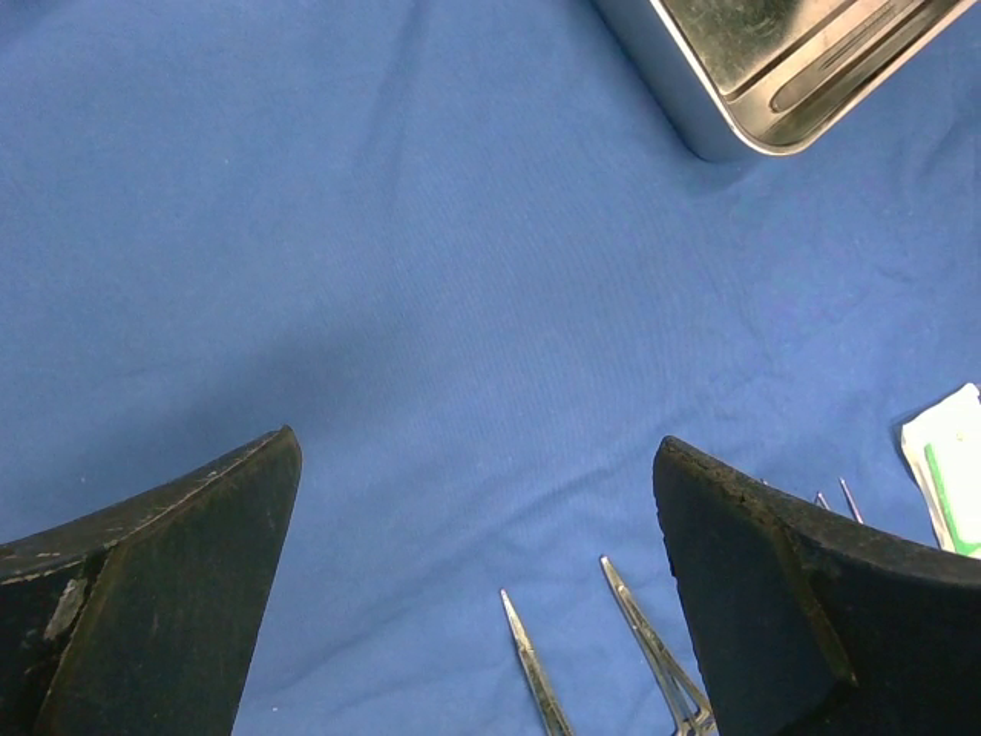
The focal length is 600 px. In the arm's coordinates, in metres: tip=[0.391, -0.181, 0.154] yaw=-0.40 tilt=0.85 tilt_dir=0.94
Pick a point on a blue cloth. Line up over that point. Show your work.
Blue cloth: at (417, 233)
Spot straight below the gripper: (404, 398)
Offset right in the image ~ 0.006 m
Offset up in the image ~ 0.075 m
Image right, in the arm's axes = (cos(yaw), sin(yaw)) = (cos(-0.40), sin(-0.40)) = (0.921, -0.389)
Image up, in the arm's axes = (-sin(yaw), cos(yaw)) = (0.389, 0.921)
Move = offset right * image right + offset up * image up = 0.006 * (0.921, -0.389) + 0.075 * (0.389, 0.921) = (0.035, 0.067) m
New position = tip + move = (0.391, -0.181) + (0.035, 0.067) = (0.426, -0.114) m
Distance to move = sqrt(0.035**2 + 0.067**2) = 0.076 m
Lined up before the move (within 0.02 m)? 0.076 >= 0.02, so no
